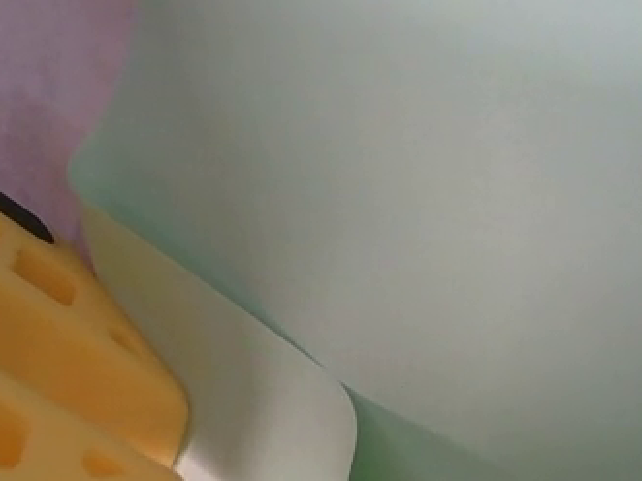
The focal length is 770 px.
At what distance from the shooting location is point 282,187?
0.099 metres

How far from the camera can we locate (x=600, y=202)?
7.5 centimetres

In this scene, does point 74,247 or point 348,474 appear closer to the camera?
point 348,474

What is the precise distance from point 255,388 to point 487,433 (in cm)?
3.2

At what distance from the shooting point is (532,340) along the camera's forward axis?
0.079m

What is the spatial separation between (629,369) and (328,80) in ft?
0.160

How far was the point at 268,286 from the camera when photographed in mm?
100

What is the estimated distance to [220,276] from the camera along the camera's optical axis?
4.15 inches

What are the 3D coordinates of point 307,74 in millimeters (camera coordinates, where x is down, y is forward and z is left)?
(-21, 98, 2)

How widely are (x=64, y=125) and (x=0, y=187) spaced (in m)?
0.021

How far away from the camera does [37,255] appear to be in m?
0.105

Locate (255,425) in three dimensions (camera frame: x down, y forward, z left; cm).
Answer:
(2.4, 9.9, 0.9)

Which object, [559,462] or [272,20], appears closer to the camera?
[559,462]

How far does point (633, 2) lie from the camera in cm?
7.4

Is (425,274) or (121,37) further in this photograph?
(121,37)

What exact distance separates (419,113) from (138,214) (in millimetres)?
49

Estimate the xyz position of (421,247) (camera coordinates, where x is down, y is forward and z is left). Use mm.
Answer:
(1, 87, -11)

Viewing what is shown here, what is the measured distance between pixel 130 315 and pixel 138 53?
0.039 metres

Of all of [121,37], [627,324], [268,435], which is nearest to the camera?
[627,324]

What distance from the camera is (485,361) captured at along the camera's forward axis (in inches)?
3.20

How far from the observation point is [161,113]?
11.4 centimetres

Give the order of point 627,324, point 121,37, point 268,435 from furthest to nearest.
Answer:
point 121,37
point 268,435
point 627,324
